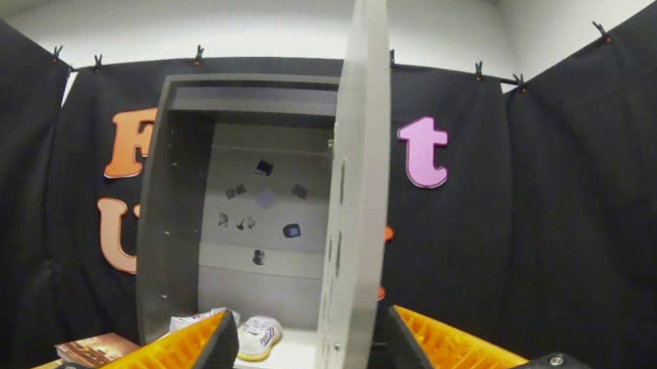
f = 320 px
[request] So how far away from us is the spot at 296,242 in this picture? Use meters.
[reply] 0.760
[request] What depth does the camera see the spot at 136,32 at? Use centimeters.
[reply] 136.4
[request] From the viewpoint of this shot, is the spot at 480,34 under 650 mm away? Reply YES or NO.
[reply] NO
